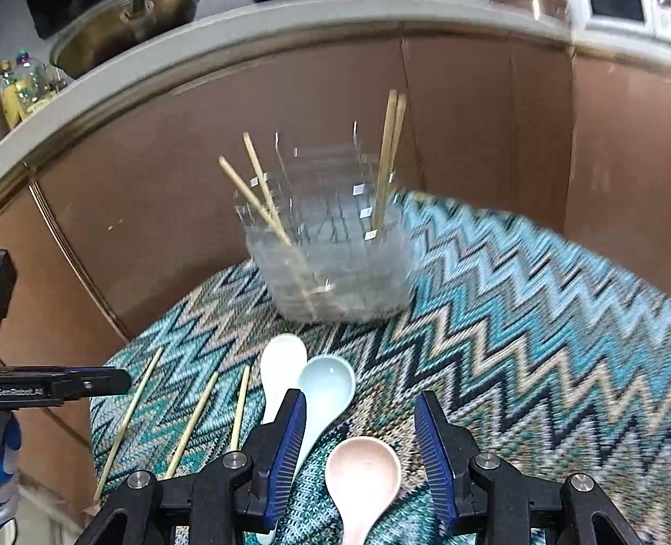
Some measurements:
camera depth of pixel (x=363, y=455) (cm): 18
organizer (x, y): (x=334, y=272)
pink spoon pixel: (x=353, y=505)
